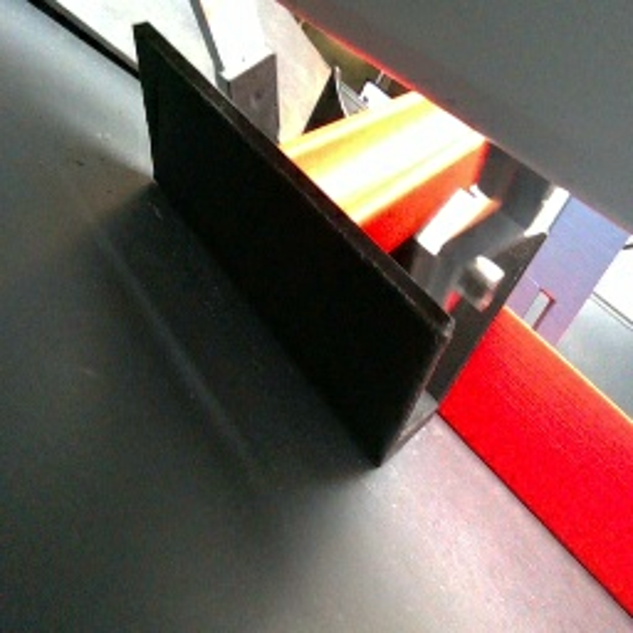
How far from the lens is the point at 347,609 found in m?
0.064

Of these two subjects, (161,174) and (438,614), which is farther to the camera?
(161,174)

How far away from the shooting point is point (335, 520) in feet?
0.258

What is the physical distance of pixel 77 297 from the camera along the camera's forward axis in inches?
2.97

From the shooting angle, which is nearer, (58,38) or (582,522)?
(582,522)

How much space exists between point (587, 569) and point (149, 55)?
230 millimetres

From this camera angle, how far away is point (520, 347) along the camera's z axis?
0.174 m

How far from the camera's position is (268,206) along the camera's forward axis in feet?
0.330

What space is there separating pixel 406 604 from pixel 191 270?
88mm

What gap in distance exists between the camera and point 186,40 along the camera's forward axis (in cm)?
34.6

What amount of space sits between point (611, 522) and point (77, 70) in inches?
12.04

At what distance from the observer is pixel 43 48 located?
19.0 centimetres

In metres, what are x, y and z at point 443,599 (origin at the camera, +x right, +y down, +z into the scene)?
(0.029, 0.046, 0.083)

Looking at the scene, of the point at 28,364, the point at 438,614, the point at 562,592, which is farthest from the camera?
the point at 562,592

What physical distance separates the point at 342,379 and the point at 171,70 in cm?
8.4

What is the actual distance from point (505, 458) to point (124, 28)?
1.087 ft

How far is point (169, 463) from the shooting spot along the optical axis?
6.1 centimetres

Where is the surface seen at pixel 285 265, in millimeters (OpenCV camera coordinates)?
(-6, -10, 103)

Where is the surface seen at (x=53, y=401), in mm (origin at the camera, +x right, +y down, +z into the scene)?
(-37, 9, 56)

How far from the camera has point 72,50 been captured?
233mm

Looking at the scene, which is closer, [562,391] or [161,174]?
[161,174]

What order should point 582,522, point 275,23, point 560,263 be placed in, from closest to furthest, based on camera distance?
point 582,522 → point 560,263 → point 275,23

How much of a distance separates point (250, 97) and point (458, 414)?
140 millimetres
